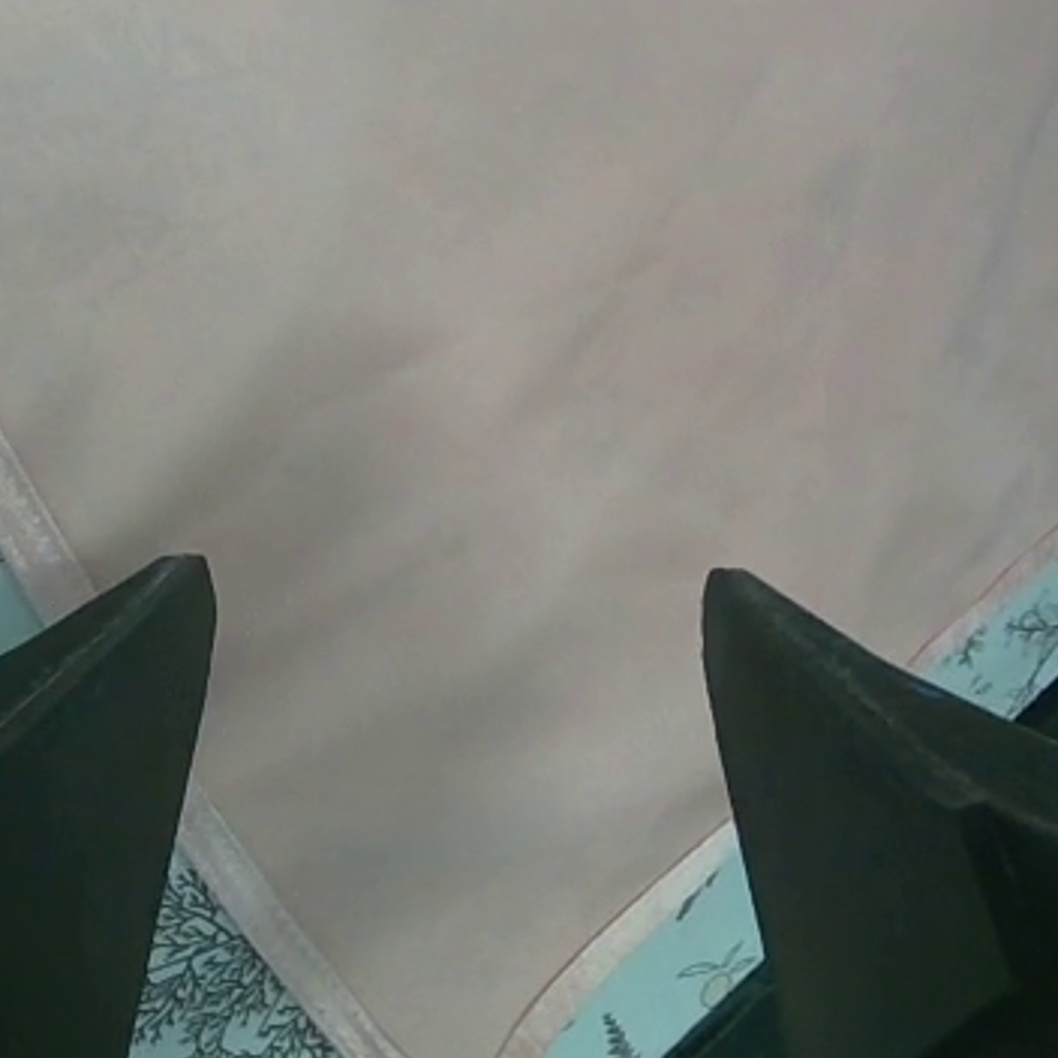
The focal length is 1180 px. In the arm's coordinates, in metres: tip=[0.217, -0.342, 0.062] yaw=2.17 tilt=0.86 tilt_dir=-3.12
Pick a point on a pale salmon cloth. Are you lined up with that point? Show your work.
Pale salmon cloth: pixel (476, 181)
Where the gripper would land if lowered vertically: (314, 524)
Gap right in the picture ≈ 0.027 m
Gap up in the picture ≈ 0.053 m
Picture right, in the arm's axes = (cos(yaw), sin(yaw)) = (cos(2.17), sin(2.17)) = (-0.564, 0.826)
Picture up, in the arm's axes = (-sin(yaw), cos(yaw)) = (-0.826, -0.564)
Move = gap right × picture right + gap up × picture up = 0.027 × (-0.564, 0.826) + 0.053 × (-0.826, -0.564) = (-0.059, -0.008) m
Goal = tip + move = (0.217, -0.342) + (-0.059, -0.008) = (0.158, -0.350) m
Length of the move = √((-0.059)² + (-0.008)²) = 0.060 m
Lined up (within 0.02 m)? 0.060 ≥ 0.02, so no
